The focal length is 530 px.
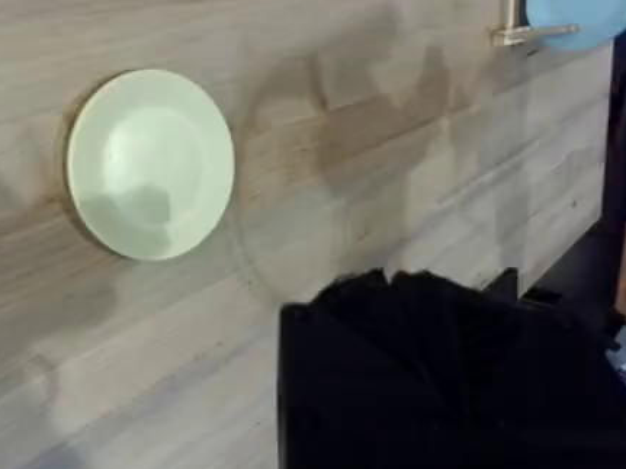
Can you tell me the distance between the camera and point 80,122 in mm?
277

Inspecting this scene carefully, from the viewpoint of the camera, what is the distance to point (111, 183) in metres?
0.299

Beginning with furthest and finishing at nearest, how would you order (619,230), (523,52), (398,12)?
(619,230) → (523,52) → (398,12)

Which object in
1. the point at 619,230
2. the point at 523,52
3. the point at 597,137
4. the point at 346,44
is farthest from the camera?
the point at 619,230

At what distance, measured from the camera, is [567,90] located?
2.711ft

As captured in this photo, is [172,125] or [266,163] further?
[266,163]

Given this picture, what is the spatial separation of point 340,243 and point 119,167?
22.5 cm

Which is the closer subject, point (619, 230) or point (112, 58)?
point (112, 58)

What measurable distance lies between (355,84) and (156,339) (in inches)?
10.51

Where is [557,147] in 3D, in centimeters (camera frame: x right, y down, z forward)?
(36.5, -13.1, 83.4)

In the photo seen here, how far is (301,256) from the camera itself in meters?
0.438

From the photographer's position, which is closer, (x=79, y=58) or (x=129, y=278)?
(x=79, y=58)

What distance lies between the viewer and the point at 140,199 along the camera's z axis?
315mm

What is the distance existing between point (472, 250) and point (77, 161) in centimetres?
51.4

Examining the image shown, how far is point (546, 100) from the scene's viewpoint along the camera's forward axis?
0.775 m

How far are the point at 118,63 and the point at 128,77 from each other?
0.011 m

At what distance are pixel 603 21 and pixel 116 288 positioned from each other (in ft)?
1.968

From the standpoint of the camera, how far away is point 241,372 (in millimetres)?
406

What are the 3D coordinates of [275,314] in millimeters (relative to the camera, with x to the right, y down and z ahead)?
(-31, 64, 424)

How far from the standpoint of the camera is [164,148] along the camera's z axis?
322mm

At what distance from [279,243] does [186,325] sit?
0.331ft

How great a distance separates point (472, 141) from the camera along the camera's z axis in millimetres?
630

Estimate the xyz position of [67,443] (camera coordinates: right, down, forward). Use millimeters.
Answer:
(-147, 126, 304)
